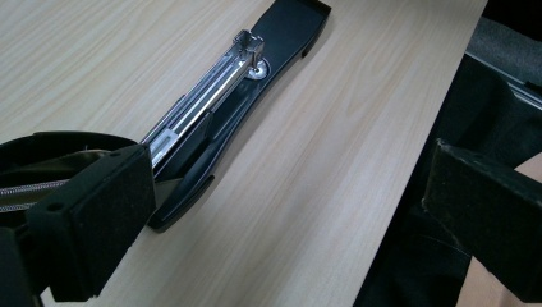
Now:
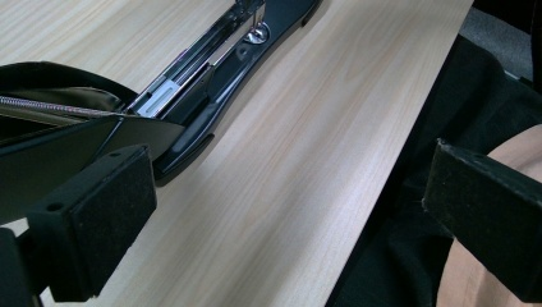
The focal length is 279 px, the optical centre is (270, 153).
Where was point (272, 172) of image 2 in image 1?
[274, 213]
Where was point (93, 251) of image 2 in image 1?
on the gripper
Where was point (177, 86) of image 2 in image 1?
[175, 135]
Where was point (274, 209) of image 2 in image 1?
[276, 253]
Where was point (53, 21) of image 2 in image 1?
[52, 61]
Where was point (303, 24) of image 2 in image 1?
[303, 56]
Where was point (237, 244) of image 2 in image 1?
[238, 293]
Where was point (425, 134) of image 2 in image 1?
[430, 162]
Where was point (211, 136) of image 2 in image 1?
[211, 178]
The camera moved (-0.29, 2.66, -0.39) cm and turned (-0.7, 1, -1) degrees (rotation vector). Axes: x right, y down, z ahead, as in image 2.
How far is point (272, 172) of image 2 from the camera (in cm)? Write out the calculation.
Match in image 1: (274, 213)
Lens distortion: small
With the camera's turn undone = (274, 213) rotated by (0.7, -1, 1) degrees = (268, 209)
Disparity in y = 209 - 172 = 37 px
Pixels from centre = 209 - 153 = 56 px
Depth = (focal length · move down - pixels from centre · move ahead) / disparity = (279 · 2.66 - 56 · (-0.39)) / 37 = (742.14 - (-21.84)) / 37 = 763.98 / 37 = 20.6 cm
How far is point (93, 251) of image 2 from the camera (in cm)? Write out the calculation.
Match in image 1: it moves with the camera, so can't triangulate
Estimated depth ≈ 6.3 cm
